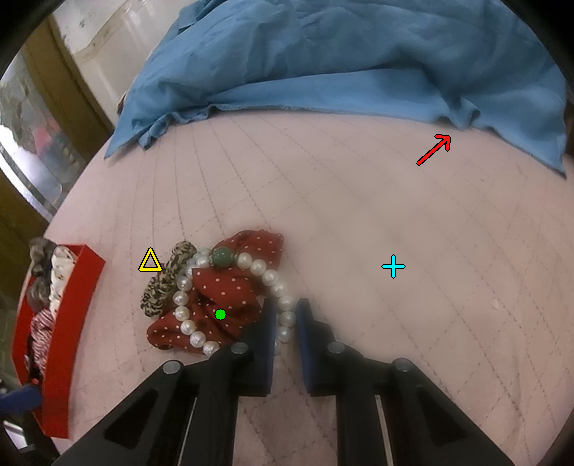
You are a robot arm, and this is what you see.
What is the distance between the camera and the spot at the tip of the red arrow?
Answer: 173 millimetres
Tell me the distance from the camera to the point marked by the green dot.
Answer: 105 millimetres
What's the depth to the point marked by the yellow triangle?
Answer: 173 millimetres
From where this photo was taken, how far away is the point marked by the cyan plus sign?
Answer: 123 millimetres
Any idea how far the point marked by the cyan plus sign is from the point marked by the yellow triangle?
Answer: 194 millimetres
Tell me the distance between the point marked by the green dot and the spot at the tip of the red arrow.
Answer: 277 millimetres
